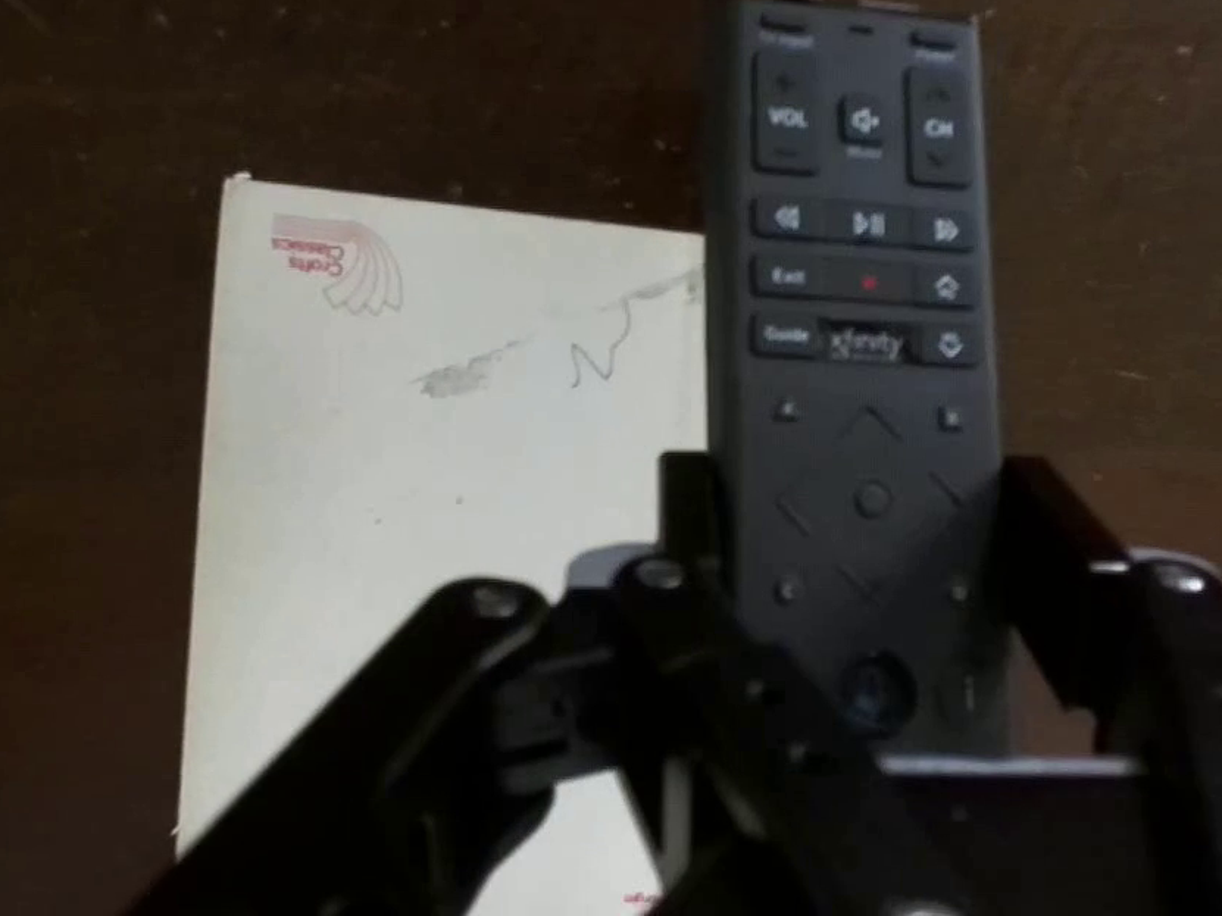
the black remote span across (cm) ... 4.4
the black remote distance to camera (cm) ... 15.8
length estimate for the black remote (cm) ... 11.1
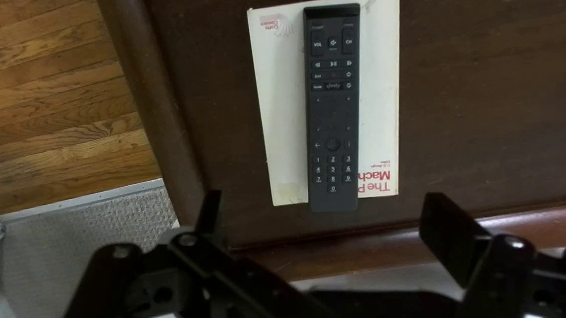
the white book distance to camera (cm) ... 31.8
